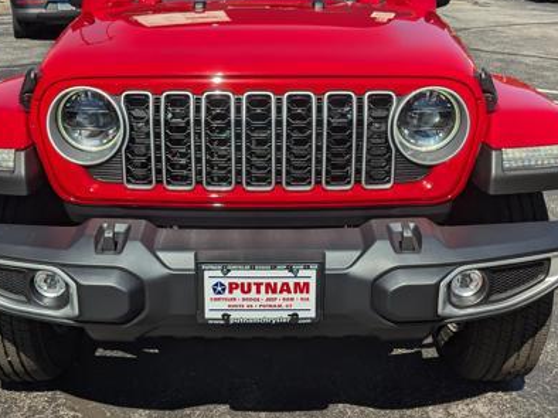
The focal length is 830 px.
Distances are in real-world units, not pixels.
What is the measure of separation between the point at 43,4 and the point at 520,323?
11835 mm

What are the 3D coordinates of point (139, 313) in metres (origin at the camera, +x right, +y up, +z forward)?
(-0.41, -0.31, 2.47)

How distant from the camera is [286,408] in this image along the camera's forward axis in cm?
319

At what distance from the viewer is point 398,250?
97.8 inches

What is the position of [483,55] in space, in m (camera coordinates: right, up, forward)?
(3.13, 2.34, 12.73)

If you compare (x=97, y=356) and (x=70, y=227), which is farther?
(x=97, y=356)

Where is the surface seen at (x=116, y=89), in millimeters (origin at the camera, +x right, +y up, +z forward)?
(-493, 362, 2499)

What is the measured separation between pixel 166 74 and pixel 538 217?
53.8 inches

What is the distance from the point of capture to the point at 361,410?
3187 mm

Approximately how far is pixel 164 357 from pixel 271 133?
1402mm

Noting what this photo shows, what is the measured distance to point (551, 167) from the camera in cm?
272

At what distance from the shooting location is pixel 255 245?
251 centimetres

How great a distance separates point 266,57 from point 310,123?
9.6 inches

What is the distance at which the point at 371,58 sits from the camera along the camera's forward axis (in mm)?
2551

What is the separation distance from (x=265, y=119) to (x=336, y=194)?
34 cm

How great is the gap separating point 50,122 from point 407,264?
46.5 inches

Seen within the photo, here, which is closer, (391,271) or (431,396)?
(391,271)

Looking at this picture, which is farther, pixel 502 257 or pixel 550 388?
pixel 550 388

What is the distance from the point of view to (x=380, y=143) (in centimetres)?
260

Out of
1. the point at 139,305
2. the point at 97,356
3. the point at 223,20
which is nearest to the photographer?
the point at 139,305

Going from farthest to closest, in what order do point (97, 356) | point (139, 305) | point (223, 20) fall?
point (97, 356) > point (223, 20) > point (139, 305)

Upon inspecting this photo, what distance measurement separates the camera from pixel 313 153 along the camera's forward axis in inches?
101

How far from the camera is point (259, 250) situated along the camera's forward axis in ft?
8.16
